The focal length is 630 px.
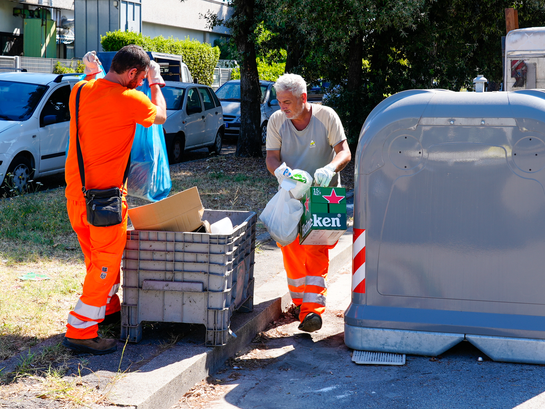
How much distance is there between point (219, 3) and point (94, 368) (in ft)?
141

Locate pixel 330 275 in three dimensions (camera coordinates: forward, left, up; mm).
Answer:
(6424, -591, -727)

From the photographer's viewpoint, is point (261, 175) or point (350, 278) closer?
point (350, 278)

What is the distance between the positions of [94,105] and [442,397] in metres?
2.69

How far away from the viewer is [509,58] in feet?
32.3

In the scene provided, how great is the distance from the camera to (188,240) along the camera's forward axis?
3.84m

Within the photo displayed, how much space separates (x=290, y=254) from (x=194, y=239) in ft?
3.84

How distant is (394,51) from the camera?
1351 cm

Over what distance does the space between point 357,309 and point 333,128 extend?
1427mm

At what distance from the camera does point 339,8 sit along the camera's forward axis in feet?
34.4

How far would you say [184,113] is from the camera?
553 inches

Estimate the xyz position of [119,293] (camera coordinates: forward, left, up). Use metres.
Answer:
(5.05, 1.23, -0.71)

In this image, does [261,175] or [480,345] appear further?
[261,175]

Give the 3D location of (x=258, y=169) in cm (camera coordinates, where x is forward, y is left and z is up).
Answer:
(1235, 28, 70)

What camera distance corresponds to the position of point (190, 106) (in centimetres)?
1444

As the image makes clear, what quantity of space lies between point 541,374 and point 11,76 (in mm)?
9856

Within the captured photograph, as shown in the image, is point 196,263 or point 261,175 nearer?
point 196,263

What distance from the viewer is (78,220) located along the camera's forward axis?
12.7ft

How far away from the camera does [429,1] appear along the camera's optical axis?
1138 centimetres

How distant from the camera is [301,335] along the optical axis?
15.8 feet

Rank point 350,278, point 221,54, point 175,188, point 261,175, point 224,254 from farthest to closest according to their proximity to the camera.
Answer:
point 221,54, point 261,175, point 175,188, point 350,278, point 224,254

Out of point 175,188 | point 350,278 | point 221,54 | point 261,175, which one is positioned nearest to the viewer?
point 350,278

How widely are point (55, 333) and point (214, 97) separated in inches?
474
